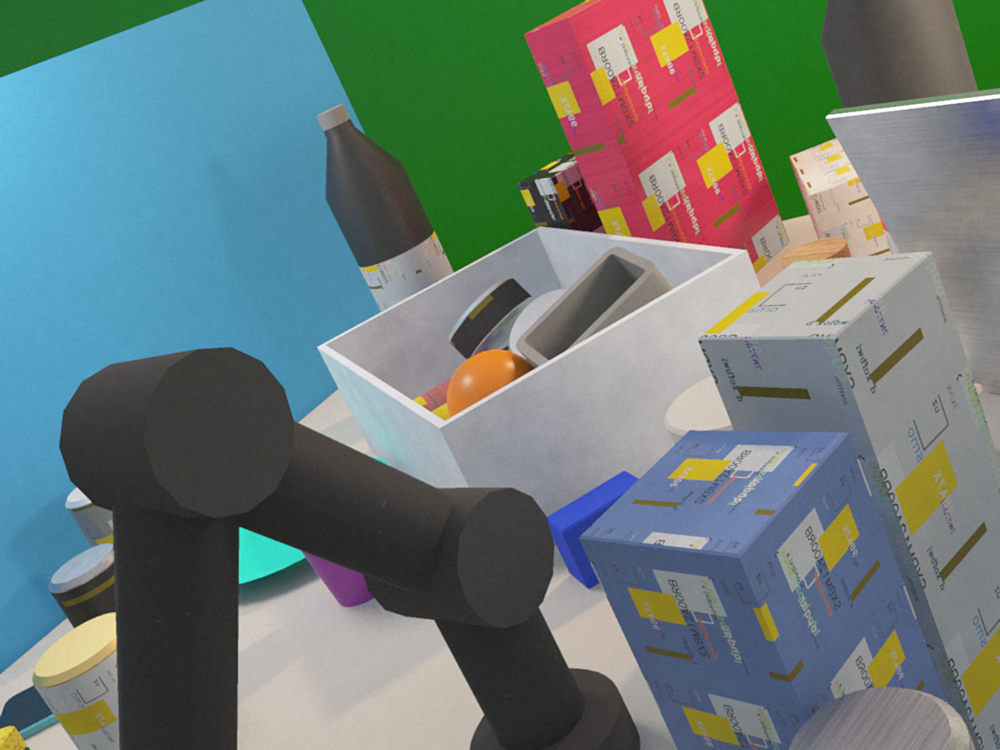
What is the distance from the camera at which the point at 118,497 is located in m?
0.43

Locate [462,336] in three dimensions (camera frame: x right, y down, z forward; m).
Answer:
(-0.035, -0.035, 1.042)

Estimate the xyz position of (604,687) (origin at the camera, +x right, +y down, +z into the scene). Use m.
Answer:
(0.053, 0.158, 0.577)

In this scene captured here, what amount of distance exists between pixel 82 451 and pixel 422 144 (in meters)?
2.98

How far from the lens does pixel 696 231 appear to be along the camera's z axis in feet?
3.54

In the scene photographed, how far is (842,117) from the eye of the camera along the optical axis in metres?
0.66

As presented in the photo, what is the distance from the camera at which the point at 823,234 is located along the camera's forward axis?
3.180ft

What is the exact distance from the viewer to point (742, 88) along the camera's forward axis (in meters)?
3.01

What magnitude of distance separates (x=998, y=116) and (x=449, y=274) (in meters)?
0.70

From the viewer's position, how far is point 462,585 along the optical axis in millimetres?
499

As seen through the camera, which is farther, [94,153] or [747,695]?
[94,153]

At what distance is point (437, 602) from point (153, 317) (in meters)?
0.79

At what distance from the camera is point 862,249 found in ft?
3.18

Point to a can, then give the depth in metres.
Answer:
(490, 318), 1.028 metres

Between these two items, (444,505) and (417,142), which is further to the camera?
(417,142)

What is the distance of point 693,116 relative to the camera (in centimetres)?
108.3

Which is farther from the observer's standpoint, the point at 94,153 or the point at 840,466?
the point at 94,153

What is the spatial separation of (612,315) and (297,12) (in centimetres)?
81.0
